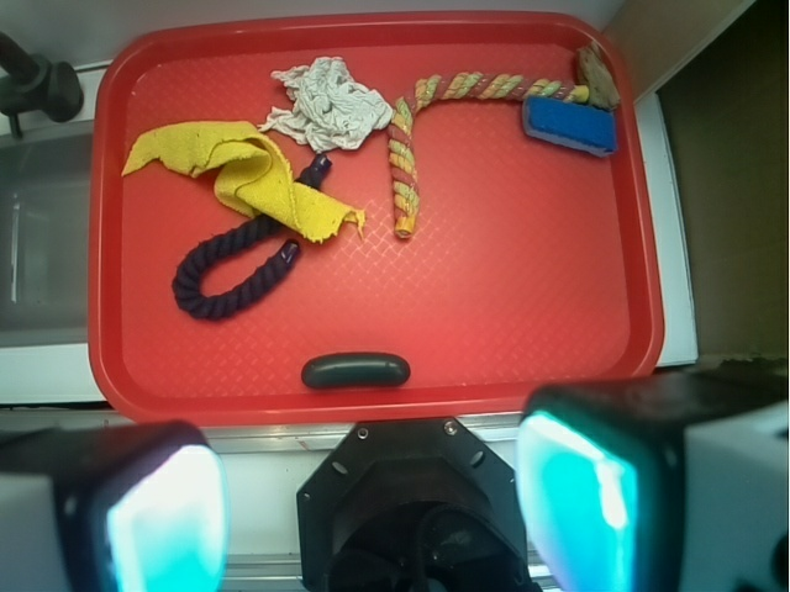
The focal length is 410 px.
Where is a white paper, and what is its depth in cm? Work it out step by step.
Pixel: (330, 104)
Opposite edges: (285, 88), (384, 127)
Span in the image = √((384 - 285)² + (127 - 88)²) = 106 px
Physical span ≈ 8.4 cm
Distance from the camera = focal length × physical span / span in the image = 410 × 8.4 / 106 = 32.5 cm
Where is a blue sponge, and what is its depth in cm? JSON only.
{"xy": [567, 125], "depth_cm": 29.7}
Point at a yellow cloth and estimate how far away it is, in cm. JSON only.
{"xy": [253, 180], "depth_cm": 27.6}
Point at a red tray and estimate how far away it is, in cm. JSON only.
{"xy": [530, 308], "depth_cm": 29.8}
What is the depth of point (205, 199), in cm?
30.6
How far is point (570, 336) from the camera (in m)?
0.296
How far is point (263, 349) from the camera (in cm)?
29.4
